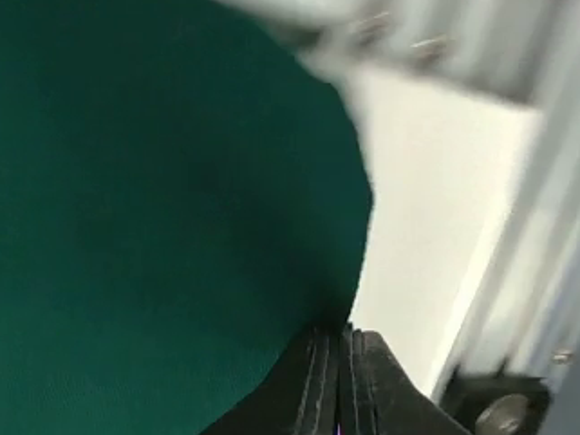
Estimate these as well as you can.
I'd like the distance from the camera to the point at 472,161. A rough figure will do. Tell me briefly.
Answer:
Along the camera's viewing axis, the point at 472,161 is 28 centimetres out.
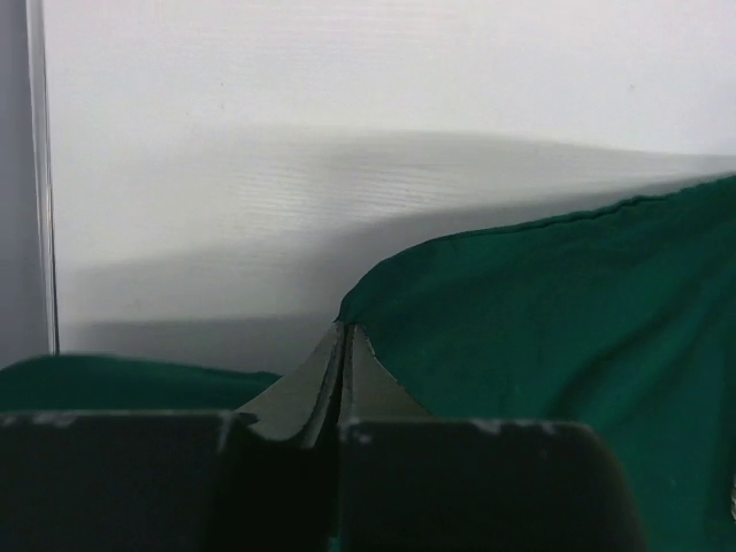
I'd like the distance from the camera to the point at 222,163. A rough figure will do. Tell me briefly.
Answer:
Along the camera's viewing axis, the point at 222,163 is 24 centimetres out.
